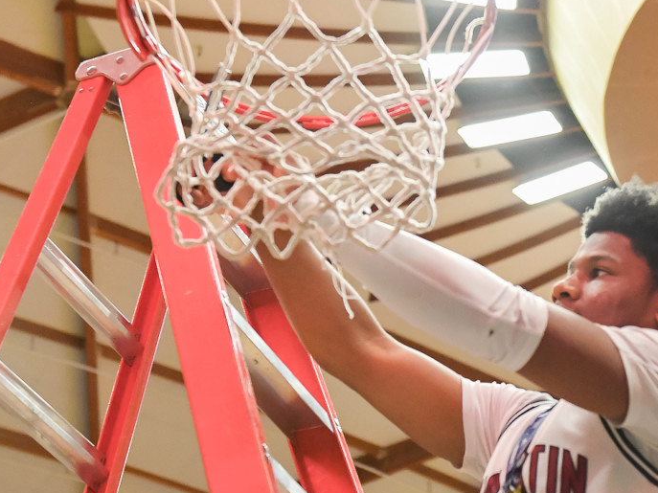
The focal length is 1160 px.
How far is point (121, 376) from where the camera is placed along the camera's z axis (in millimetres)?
3067

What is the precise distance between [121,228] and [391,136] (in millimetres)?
6671

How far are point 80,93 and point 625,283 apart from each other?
1523 millimetres

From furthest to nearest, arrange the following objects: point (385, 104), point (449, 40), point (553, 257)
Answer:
point (553, 257)
point (449, 40)
point (385, 104)

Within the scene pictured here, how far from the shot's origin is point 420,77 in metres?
7.13

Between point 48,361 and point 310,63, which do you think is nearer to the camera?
point 310,63

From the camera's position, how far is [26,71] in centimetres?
778

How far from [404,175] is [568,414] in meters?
0.61

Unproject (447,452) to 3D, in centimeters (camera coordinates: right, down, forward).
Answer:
(30, 51, 288)

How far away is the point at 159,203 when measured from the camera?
2375 mm

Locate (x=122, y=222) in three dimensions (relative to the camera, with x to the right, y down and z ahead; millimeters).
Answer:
(-1567, -182, 8868)

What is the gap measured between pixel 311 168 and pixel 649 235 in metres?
0.93

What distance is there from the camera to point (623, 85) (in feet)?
21.9

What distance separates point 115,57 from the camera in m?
3.17

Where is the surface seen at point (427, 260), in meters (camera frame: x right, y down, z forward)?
(0.17, 0.02, 2.01)

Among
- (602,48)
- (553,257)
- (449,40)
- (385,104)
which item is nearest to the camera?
(385,104)

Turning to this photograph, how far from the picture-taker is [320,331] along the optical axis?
2.61 metres

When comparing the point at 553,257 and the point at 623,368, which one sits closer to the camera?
the point at 623,368

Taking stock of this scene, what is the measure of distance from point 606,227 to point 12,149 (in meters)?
6.23

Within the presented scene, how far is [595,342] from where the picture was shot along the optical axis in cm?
207

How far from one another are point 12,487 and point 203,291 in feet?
27.2

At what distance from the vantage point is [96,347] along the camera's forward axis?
9.44 m

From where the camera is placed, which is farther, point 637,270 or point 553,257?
point 553,257
